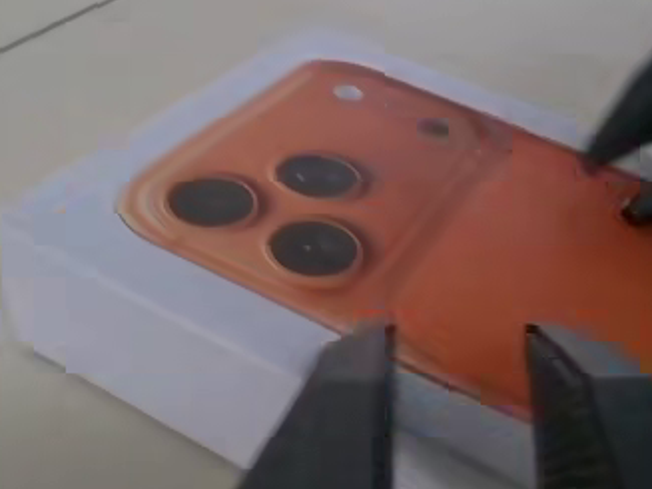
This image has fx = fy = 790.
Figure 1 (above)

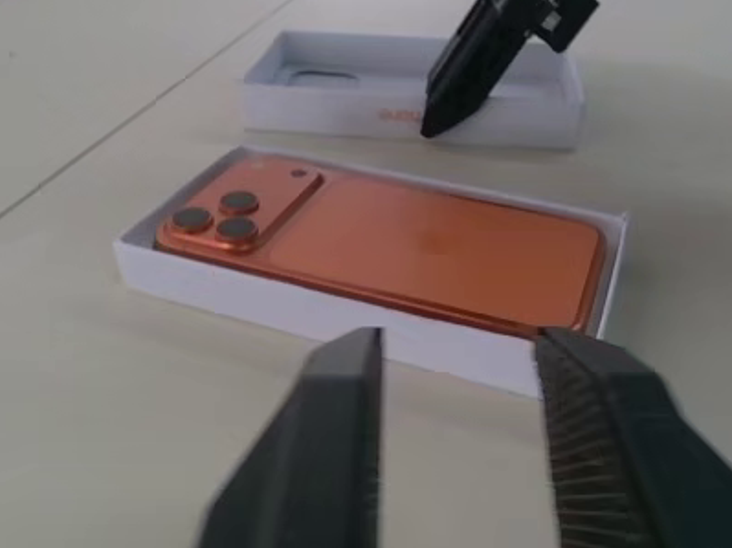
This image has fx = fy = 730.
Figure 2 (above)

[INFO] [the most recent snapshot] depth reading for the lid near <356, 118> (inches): 15.4
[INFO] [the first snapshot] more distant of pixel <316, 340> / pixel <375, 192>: pixel <375, 192>
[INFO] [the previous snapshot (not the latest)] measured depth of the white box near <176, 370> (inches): 4.8
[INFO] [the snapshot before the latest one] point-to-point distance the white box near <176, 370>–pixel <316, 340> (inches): 0.9
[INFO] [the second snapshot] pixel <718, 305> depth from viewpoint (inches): 10.8
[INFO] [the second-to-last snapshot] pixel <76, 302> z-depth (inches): 5.0
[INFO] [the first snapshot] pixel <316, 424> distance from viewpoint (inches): 2.9
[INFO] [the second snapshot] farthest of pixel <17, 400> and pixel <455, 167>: pixel <455, 167>
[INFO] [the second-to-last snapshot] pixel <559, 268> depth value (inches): 5.3
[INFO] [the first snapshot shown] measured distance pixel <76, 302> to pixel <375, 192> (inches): 2.1
